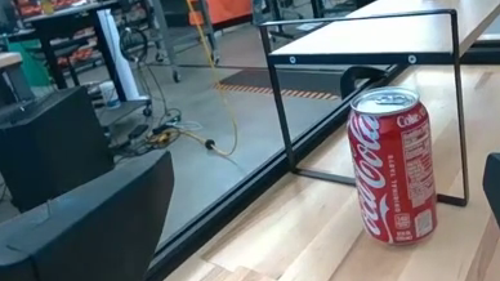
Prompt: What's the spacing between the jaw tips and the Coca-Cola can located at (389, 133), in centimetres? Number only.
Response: 21.0

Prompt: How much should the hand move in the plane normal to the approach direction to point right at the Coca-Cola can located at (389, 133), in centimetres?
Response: 6.1 to the right, 7.5 down

